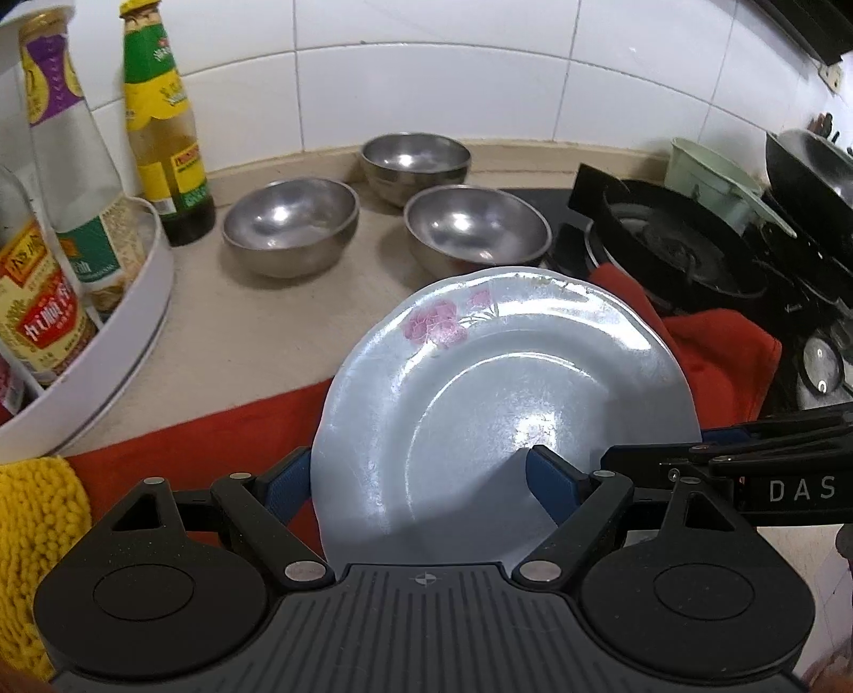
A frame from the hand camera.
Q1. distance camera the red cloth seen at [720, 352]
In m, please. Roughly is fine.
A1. The depth is 0.23 m.

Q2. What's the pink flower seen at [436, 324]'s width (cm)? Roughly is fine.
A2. I'd estimate 2 cm.

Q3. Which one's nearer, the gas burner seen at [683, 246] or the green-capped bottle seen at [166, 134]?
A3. The green-capped bottle, it seems.

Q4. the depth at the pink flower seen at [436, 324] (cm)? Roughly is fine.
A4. Somewhere near 15 cm.

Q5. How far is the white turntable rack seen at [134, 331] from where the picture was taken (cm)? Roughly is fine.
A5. 23 cm from the camera.

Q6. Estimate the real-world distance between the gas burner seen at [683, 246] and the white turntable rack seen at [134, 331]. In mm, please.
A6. Around 511 mm, point to point.

